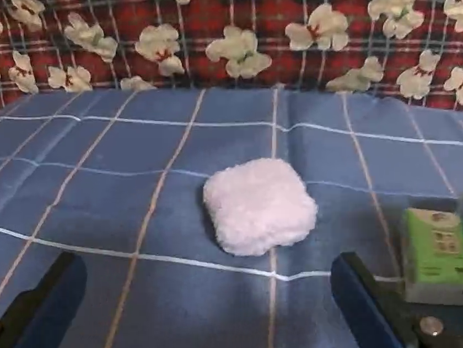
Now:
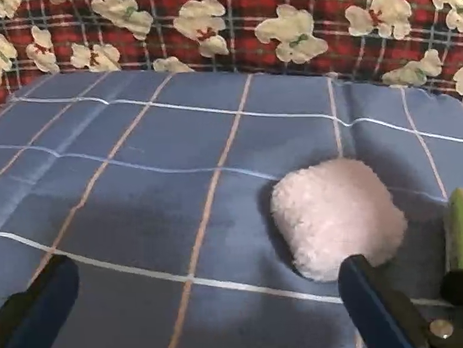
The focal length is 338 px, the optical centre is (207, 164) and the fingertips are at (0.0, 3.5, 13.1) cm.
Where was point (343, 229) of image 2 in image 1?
[253, 212]
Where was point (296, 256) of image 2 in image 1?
[217, 235]
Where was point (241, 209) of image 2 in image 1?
[180, 201]
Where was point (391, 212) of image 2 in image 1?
[301, 199]
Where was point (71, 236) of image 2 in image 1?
[46, 227]
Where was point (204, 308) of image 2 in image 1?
[145, 278]
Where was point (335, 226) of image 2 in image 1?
[246, 209]
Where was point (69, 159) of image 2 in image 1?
[46, 167]
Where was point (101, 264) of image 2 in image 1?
[69, 247]
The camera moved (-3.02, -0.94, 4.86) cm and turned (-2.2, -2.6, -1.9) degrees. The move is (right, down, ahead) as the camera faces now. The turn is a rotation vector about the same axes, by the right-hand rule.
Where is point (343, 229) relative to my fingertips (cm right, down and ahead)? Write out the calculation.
Match in image 1: (253, 212)
Lens distortion: too large to triangulate
Depth ≈ 15.8 cm
Right of the camera ≈ 6.9 cm
Down from the camera ≈ 3.3 cm
From the fingertips = (right, down, depth) − fingertips = (6.9, 3.3, 15.8) − (0.0, 3.5, 13.1) = (6.9, -0.2, 2.7) cm
Between the fingers? no
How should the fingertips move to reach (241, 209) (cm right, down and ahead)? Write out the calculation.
Match in image 1: (180, 201)
Lens distortion: small
Corrected for the turn = (180, 201) rotated by (2.2, 2.6, 1.9) degrees = (194, 187)
Disparity in x = 194 − 241 = -47 px
Pixels from centre = 194 − 207 = -13 px
Depth = (focal length × move right − pixels from centre × move ahead) / disparity = (338 × (-3.02) − (-13) × 4.86) / (-47) = (-1020.76 − (-63.18)) / (-47) = -957.58 / (-47) = 20.4 cm
Right of the camera = (x − centre x) × depth / focal length = (241 − 207) × 20.4 / 338 = 2.1 cm
Down from the camera = (y − centre y) × depth / focal length = (209 − 164) × 20.4 / 338 = 2.7 cm
From the fingertips = (right, down, depth) − fingertips = (2.1, 2.7, 20.4) − (0.0, 3.5, 13.1) = (2.1, -0.8, 7.3) cm
Between the fingers? no
